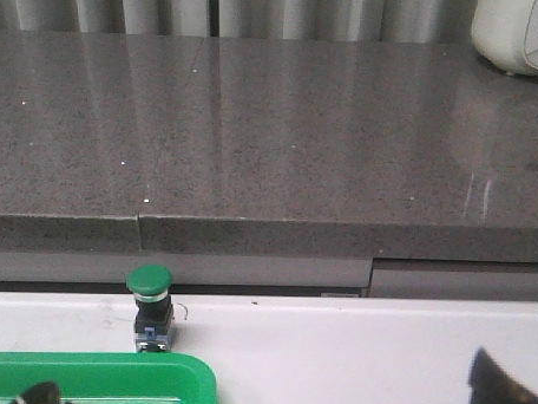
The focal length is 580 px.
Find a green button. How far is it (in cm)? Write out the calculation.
Location: (151, 279)
Opposite edges: (126, 280), (171, 280)
Size in pixels = 171 − 126 = 45 px
Actual size ≈ 3.7 cm
Depth = focal length × actual size / size in pixels = 580 × 3.7 / 45 = 47.7 cm
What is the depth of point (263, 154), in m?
0.653
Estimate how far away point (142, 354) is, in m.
0.475
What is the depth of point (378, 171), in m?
0.624
